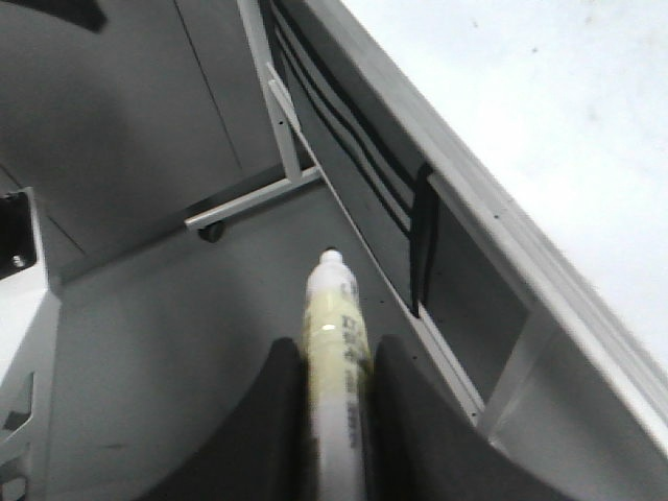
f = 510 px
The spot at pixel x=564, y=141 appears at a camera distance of 23 cm.
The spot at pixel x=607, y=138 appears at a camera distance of 22 cm.
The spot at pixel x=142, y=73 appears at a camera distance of 93 cm.
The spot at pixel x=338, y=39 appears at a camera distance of 33 cm.
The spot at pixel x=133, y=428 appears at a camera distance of 108 cm.
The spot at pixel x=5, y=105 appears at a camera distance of 86 cm.
